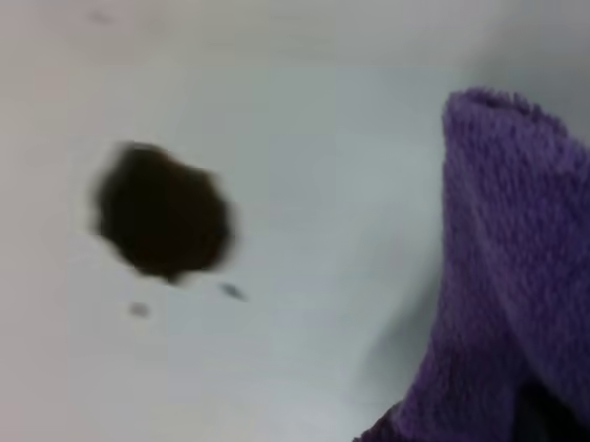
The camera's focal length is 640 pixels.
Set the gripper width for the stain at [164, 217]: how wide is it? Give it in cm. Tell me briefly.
Looks like 4.5 cm.
